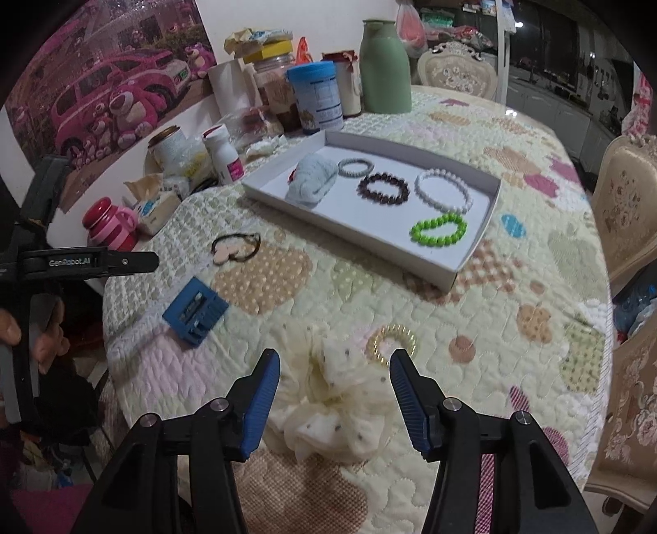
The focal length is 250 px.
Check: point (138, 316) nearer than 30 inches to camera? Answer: Yep.
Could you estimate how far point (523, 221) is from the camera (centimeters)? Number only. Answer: 26.8
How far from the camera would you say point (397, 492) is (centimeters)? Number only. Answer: 14.2
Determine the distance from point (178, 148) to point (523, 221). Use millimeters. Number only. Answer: 636
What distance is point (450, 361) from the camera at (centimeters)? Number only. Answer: 19.5
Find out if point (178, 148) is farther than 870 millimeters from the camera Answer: Nope.
